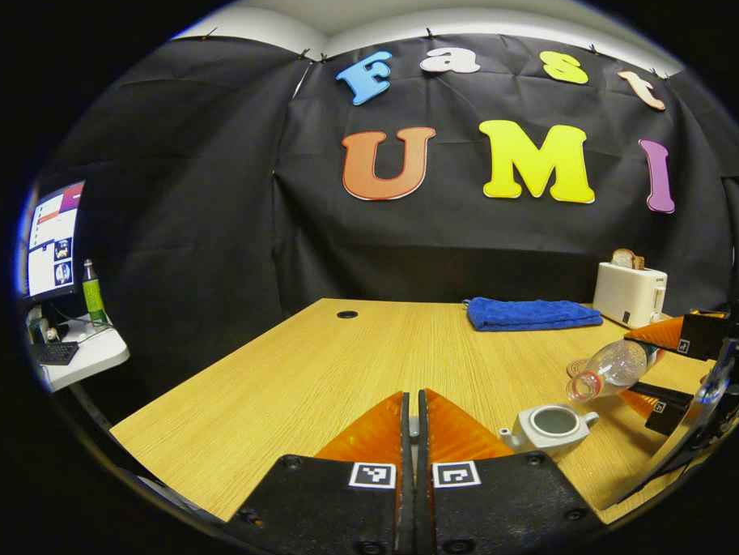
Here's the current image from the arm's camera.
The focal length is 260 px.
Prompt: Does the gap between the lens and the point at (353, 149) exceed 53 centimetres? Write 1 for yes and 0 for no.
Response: 1

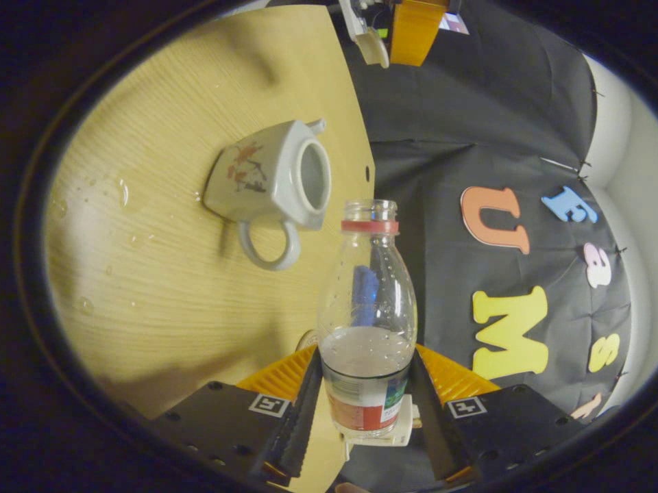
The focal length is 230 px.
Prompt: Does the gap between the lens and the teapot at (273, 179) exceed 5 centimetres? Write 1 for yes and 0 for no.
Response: 1

